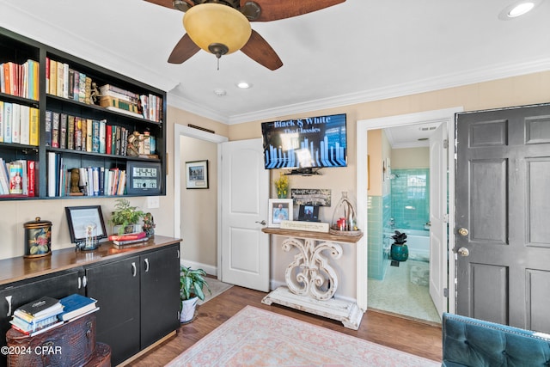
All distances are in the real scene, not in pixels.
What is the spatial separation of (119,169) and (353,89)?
2.46 m

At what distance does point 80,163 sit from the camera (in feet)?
6.68

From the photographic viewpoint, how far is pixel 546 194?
1.92 meters

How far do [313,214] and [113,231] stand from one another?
2.08 meters

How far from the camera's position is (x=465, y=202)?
85.7 inches

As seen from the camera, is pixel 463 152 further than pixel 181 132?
No

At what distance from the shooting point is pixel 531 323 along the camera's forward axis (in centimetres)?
194

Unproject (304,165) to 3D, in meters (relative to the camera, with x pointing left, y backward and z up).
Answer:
(-0.35, -2.98, 0.22)

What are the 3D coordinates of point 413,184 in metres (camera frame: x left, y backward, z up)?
(-3.21, -5.78, -0.02)

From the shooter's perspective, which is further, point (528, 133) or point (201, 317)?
point (201, 317)

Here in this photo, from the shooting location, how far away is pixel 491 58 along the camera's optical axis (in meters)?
2.04

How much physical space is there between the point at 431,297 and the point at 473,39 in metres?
2.75

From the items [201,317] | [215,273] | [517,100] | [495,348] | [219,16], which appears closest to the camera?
[219,16]

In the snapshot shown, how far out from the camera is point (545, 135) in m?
1.92

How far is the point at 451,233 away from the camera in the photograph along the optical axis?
236cm

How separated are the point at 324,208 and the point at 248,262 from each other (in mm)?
1302

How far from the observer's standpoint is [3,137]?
1528mm

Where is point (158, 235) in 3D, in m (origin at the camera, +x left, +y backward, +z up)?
(1.26, -2.69, -0.56)

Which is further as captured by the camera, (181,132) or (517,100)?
(181,132)

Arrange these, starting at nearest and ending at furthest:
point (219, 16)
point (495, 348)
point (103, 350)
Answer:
point (219, 16), point (495, 348), point (103, 350)

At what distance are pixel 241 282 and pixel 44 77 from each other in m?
2.96

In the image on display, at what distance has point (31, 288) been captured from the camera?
56.0 inches

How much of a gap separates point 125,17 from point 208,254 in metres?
3.27
